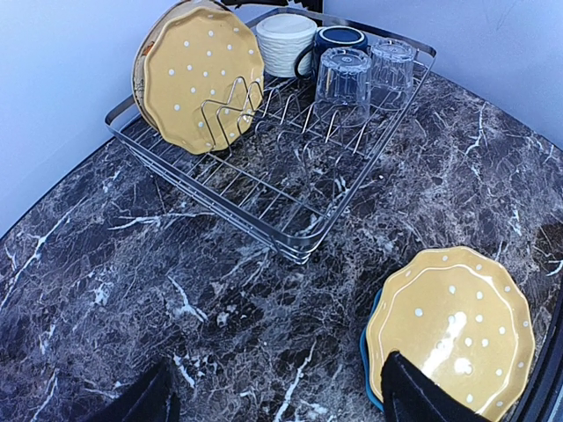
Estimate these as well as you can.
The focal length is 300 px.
Look at the dish rack @ column 282, row 184: is the blue plate @ column 374, row 399 to its left or its right in the photo? right
The dish rack @ column 282, row 184 is the target. Does the blue plate @ column 374, row 399 need to go farther from the camera or closer to it to reach it? Answer with one word. farther
Ignoring left and right, is the blue plate @ column 374, row 399 up or down from the dish rack @ column 282, row 184 in the picture? down
